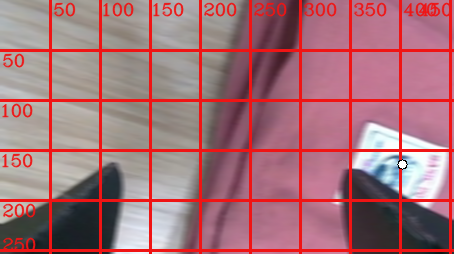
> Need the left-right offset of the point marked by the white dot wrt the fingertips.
7 centimeters to the right
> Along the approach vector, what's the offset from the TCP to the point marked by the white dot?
~4 centimeters
